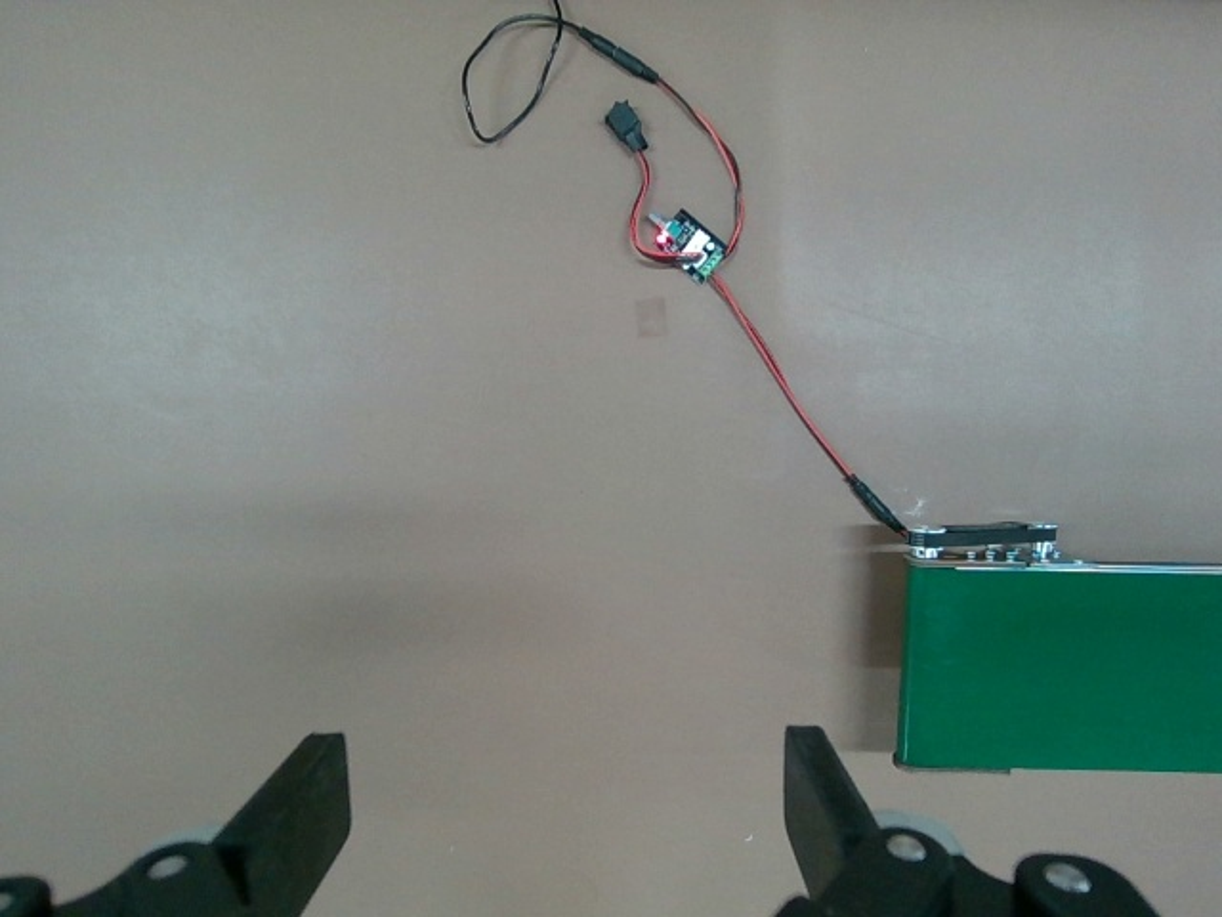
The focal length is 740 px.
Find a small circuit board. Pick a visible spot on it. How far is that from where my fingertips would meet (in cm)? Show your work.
Where the fingertips would meet: pixel (570, 746), depth ≈ 16.4 cm
Small circuit board: pixel (680, 237), depth ≈ 56.3 cm
Forward = object depth - fingertip depth = 56.3 - 16.4 = 39.9 cm
Right of the fingertips ≈ 5.9 cm
Down from the fingertips ≈ -23.6 cm
Distance = √(forward² + right² + down²) = √(39.9² + 5.9² + (-23.6)²) = 46.7 cm
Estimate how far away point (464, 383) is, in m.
0.58
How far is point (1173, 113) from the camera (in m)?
0.56
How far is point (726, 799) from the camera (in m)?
0.61
